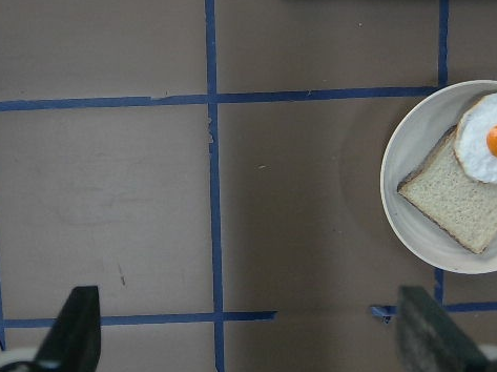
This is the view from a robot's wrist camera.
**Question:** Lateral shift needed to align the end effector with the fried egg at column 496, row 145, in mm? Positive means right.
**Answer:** +275

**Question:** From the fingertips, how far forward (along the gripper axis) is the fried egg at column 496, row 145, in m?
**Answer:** 0.322

